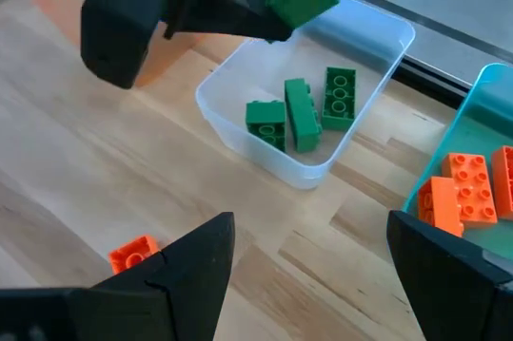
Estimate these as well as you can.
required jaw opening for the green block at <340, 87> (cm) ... 3
